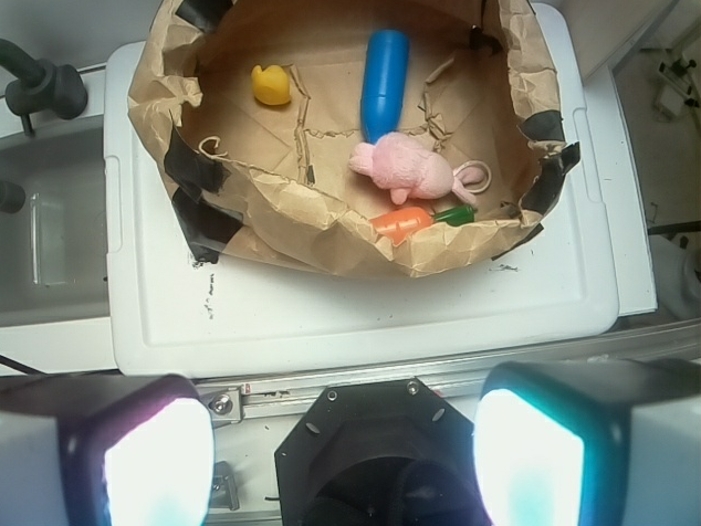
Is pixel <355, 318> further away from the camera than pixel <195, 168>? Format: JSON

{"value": true}

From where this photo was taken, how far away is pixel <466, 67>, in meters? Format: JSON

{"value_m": 0.304}

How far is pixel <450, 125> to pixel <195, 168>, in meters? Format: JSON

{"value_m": 0.211}

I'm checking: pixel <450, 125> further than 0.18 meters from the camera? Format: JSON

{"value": true}

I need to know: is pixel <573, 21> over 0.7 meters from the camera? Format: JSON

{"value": false}

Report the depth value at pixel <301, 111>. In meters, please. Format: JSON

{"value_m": 0.304}

